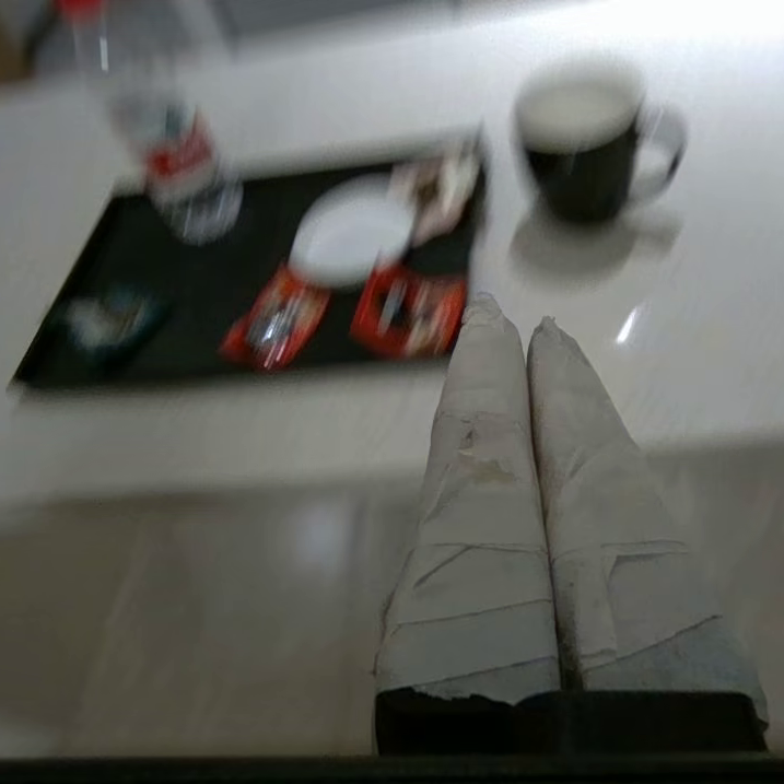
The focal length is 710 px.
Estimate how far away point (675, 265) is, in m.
0.476
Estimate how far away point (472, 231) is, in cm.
52.4
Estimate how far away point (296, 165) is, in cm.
60.6
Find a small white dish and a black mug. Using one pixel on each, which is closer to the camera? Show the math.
Small white dish: pixel (355, 225), depth ≈ 53.7 cm
Black mug: pixel (584, 121), depth ≈ 46.8 cm
Depths: 46.8 < 53.7
Closer to the camera: black mug
